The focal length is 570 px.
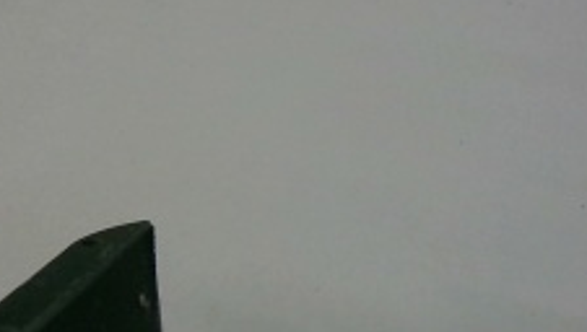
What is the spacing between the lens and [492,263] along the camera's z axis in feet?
0.546

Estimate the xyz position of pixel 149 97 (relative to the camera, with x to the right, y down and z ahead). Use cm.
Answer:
(-6.0, -2.8, 24.7)

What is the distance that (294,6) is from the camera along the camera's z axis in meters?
0.288

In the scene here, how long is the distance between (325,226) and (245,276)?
0.101ft

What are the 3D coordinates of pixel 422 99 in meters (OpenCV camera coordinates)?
(0.052, -0.026, 0.225)

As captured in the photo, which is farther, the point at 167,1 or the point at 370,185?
the point at 167,1

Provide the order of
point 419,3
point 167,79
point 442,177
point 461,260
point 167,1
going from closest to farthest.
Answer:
point 461,260
point 442,177
point 167,79
point 419,3
point 167,1

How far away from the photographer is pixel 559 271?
0.529 ft

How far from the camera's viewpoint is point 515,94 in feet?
0.727

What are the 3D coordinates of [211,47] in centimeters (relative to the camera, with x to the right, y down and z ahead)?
(-3.7, -5.4, 26.9)

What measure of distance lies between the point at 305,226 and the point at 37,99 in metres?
0.140

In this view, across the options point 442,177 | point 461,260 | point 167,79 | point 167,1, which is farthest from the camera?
point 167,1

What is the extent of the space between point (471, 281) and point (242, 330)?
0.226 feet

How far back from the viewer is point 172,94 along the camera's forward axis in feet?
0.807

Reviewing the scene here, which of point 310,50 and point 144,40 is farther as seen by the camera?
point 144,40

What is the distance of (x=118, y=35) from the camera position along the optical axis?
286mm

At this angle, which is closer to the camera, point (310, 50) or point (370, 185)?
point (370, 185)

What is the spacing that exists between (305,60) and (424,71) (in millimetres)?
52

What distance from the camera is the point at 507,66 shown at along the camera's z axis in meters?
0.235

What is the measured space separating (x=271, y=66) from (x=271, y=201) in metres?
0.080

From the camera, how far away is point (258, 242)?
183mm

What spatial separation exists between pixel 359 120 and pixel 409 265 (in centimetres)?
7.1

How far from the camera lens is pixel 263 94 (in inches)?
9.41
